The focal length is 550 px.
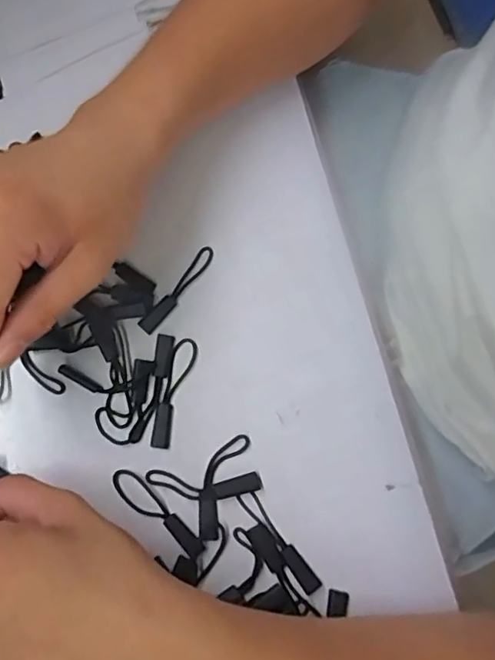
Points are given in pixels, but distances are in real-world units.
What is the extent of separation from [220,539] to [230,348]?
3.93 inches

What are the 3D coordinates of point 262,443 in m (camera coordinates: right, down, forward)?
(0.004, 0.060, 0.305)

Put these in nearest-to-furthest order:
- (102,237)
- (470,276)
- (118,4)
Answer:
1. (102,237)
2. (470,276)
3. (118,4)

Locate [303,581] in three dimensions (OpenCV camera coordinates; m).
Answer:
(0.024, 0.127, 0.294)

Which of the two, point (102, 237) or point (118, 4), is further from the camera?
point (118, 4)

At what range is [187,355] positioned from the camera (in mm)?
304

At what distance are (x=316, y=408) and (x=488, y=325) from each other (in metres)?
0.129

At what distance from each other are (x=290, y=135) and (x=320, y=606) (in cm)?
25.6

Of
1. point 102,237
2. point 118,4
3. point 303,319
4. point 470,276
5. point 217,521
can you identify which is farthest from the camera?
point 118,4

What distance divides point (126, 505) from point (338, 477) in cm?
11.4

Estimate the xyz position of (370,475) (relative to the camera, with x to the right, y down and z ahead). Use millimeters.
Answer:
(60, 76, 314)

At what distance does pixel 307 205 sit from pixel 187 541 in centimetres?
19.9

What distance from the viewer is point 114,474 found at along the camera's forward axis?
0.934 ft

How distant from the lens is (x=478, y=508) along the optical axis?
410 millimetres

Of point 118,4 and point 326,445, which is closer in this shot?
point 326,445

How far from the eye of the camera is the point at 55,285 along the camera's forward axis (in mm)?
218

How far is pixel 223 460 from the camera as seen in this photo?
0.977 feet

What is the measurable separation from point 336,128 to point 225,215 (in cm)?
13.7

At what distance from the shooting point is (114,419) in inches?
11.44

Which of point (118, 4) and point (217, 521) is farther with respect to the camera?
point (118, 4)

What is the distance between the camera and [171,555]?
0.931 feet

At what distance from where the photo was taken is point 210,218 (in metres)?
0.323

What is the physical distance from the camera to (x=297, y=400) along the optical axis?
31.5cm
